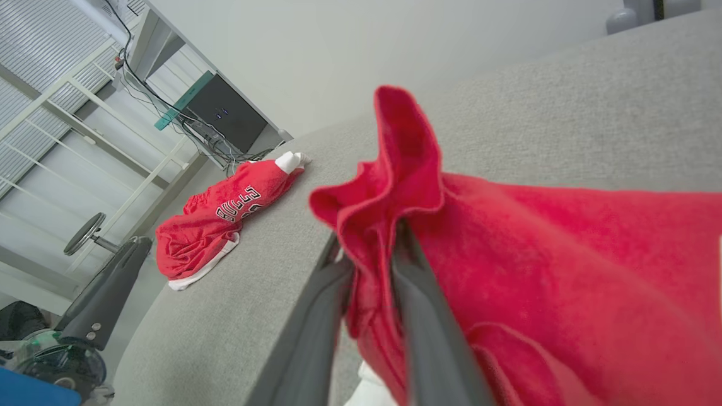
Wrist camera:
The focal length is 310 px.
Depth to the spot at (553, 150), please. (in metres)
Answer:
Along the camera's viewing axis, the spot at (553, 150) is 0.184 metres out.
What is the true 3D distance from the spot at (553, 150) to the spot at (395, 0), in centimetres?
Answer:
Measured in 3D, the distance from the spot at (553, 150) to the spot at (395, 0) is 51.1 centimetres.
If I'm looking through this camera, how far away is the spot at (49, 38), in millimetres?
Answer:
Looking through the camera, the spot at (49, 38) is about 2338 millimetres away.
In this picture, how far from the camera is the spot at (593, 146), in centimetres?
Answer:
The distance between the lens and the spot at (593, 146) is 16.9 centimetres.
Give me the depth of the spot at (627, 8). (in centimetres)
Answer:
From where the picture was taken, the spot at (627, 8) is about 40.3 centimetres away.
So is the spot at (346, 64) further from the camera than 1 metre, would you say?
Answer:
no
